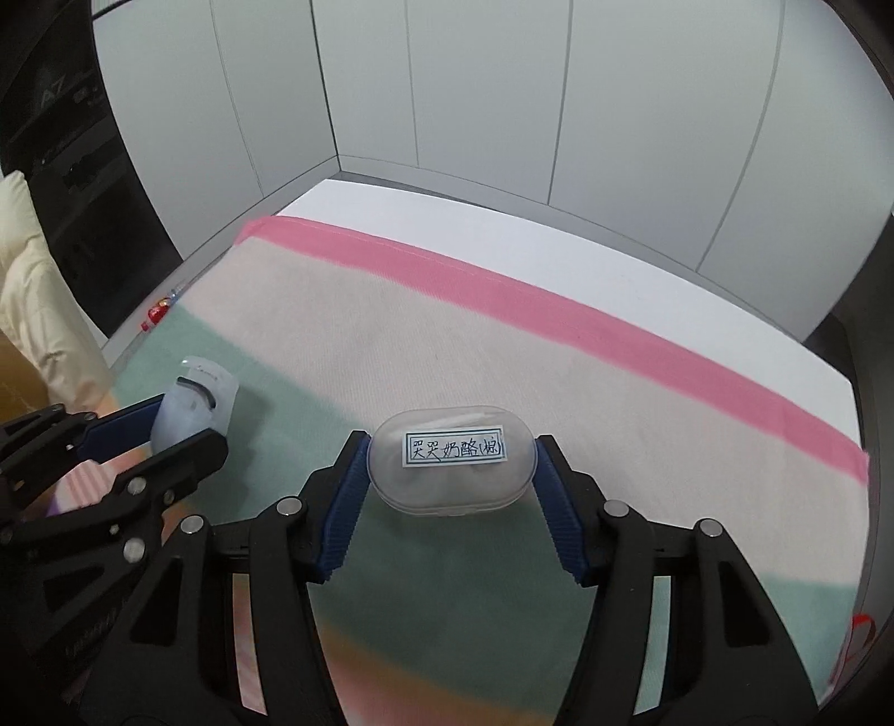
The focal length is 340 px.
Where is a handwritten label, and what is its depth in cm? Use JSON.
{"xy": [448, 447], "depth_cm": 10.9}
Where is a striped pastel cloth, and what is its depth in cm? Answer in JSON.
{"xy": [445, 621], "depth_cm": 10.0}
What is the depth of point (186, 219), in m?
0.811
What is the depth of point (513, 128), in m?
0.779
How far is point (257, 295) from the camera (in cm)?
19.9
